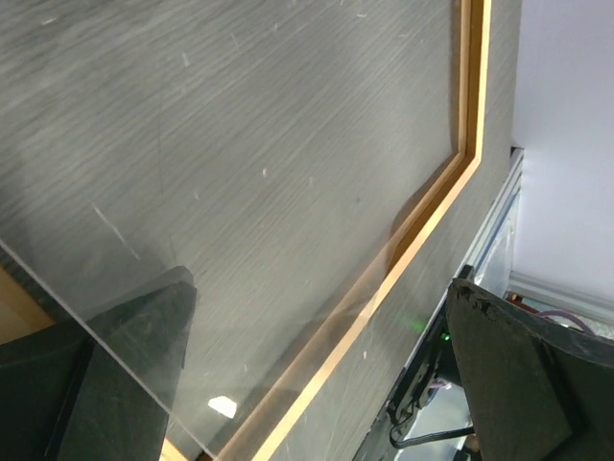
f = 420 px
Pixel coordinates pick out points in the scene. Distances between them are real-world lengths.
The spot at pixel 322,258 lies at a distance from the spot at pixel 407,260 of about 3.1 inches.
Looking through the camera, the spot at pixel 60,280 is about 4.9 inches away.
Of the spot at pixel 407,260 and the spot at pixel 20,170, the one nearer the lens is the spot at pixel 20,170.
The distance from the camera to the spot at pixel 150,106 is 5.2 inches.
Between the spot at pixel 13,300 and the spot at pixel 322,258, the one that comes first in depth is the spot at pixel 13,300.
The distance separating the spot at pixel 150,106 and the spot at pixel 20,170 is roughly 1.6 inches.
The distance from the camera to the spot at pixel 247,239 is 7.2 inches.
